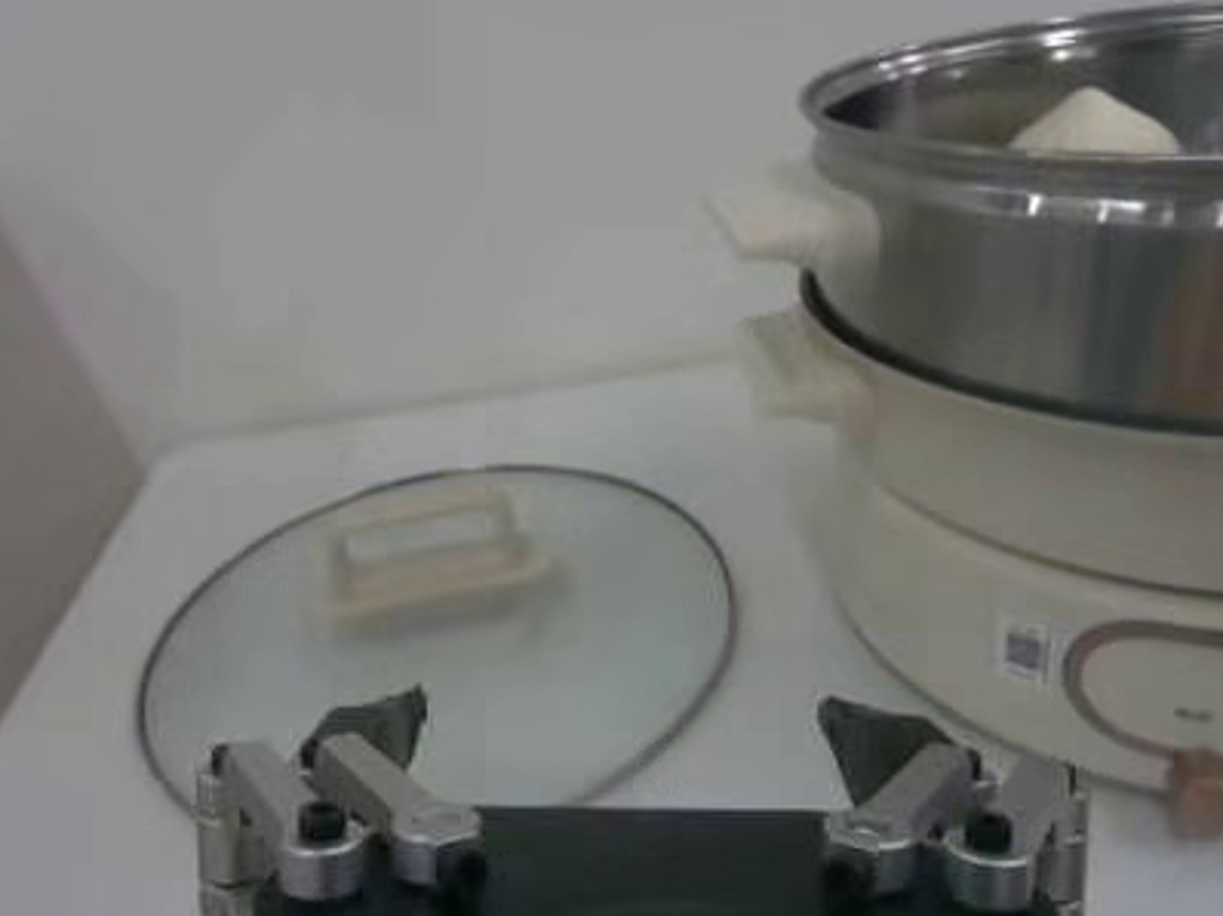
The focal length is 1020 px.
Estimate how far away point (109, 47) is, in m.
0.604
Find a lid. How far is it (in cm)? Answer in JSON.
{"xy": [517, 588], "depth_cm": 50.8}
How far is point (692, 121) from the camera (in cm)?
64.2
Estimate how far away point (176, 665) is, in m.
0.483
